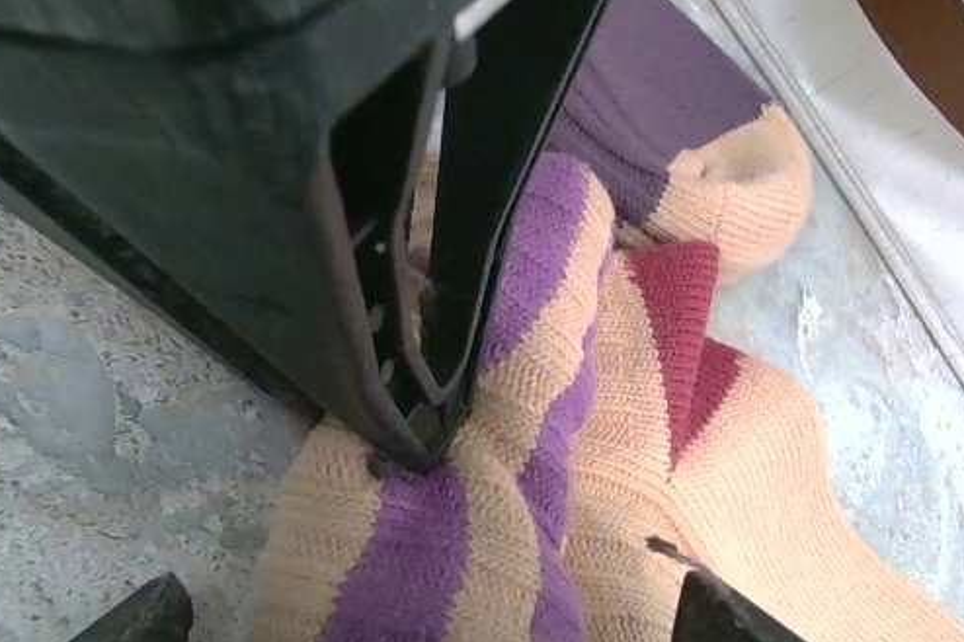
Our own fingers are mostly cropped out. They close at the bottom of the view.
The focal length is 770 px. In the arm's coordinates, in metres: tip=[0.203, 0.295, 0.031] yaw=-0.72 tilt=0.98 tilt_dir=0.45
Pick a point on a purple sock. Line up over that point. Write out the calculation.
Purple sock: at (654, 84)
Spot straight below the gripper: (433, 617)
Gap right in the image ≈ 0.067 m
Gap up in the image ≈ 0.122 m
Image right, in the arm's axes = (cos(yaw), sin(yaw)) = (cos(-0.72), sin(-0.72)) = (0.752, -0.659)
Image up, in the arm's axes = (-sin(yaw), cos(yaw)) = (0.659, 0.752)
Move = gap right × image right + gap up × image up = 0.067 × (0.752, -0.659) + 0.122 × (0.659, 0.752) = (0.131, 0.048) m
Target = tip + move = (0.203, 0.295) + (0.131, 0.048) = (0.334, 0.343) m
Length of the move = √(0.131² + 0.048²) = 0.140 m
Lined up to begin with (within 0.02 m)? 0.140 ≥ 0.02, so no
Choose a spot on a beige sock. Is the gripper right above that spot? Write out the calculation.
Beige sock: at (801, 533)
Spot straight below the gripper: (433, 617)
Gap right in the image ≈ 0.091 m
Gap up in the image ≈ 0.019 m
Image right, in the arm's axes = (cos(yaw), sin(yaw)) = (cos(-0.72), sin(-0.72)) = (0.752, -0.659)
Image up, in the arm's axes = (-sin(yaw), cos(yaw)) = (0.659, 0.752)
Move = gap right × image right + gap up × image up = 0.091 × (0.752, -0.659) + 0.019 × (0.659, 0.752) = (0.081, -0.046) m
Target = tip + move = (0.203, 0.295) + (0.081, -0.046) = (0.284, 0.249) m
Length of the move = √(0.081² + (-0.046)²) = 0.093 m
Lined up (within 0.02 m)? 0.093 ≥ 0.02, so no
